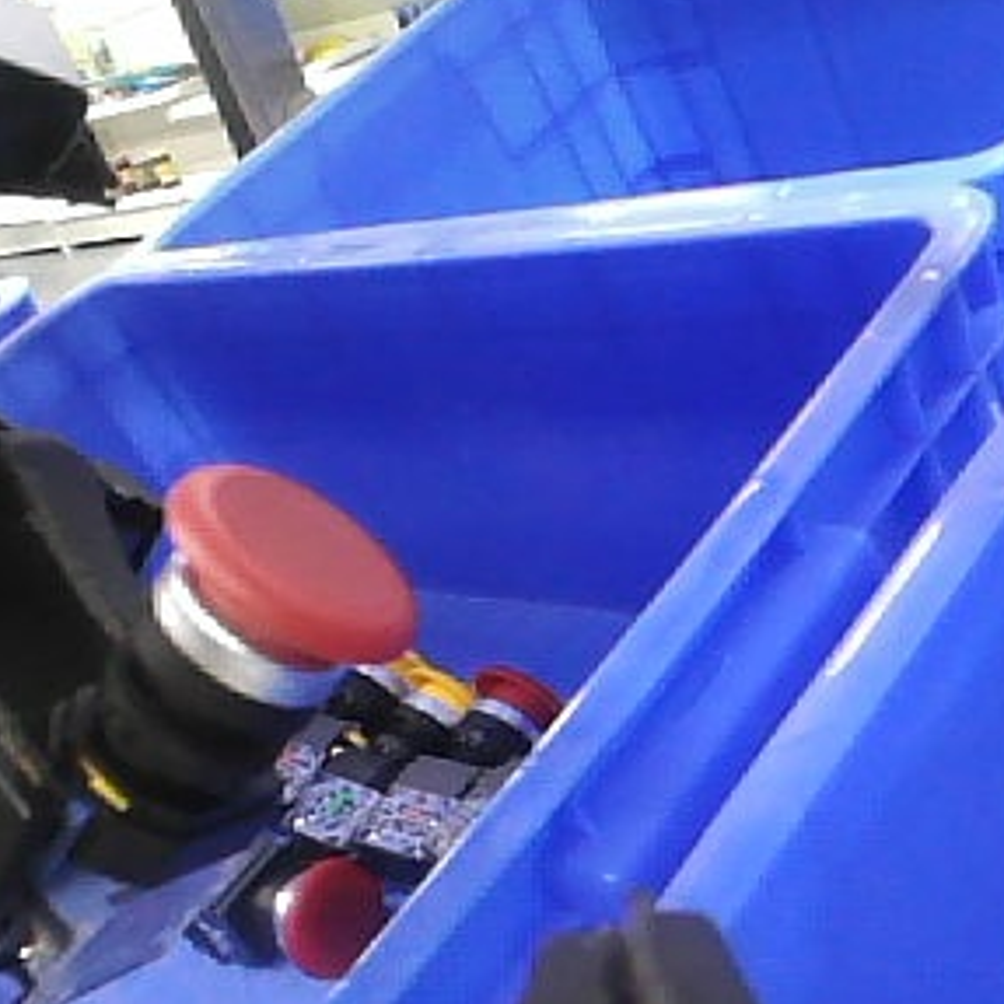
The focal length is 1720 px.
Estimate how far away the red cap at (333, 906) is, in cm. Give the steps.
True size ≈ 3.5 cm
Edge pixels: (291, 960), (363, 870)
Size in pixels = √((363 - 291)² + (960 - 870)²) = 115 px
Distance from the camera = focal length · true size / size in pixels = 1720 · 3.5 / 115 = 52.3 cm
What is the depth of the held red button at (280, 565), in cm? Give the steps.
True size ≈ 3.6 cm
Edge pixels: (183, 480), (388, 660)
Size in pixels = √((388 - 183)² + (660 - 480)²) = 273 px
Distance from the camera = focal length · true size / size in pixels = 1720 · 3.6 / 273 = 22.7 cm
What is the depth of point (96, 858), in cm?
22.9
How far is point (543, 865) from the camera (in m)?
0.32
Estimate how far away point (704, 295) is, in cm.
49.8
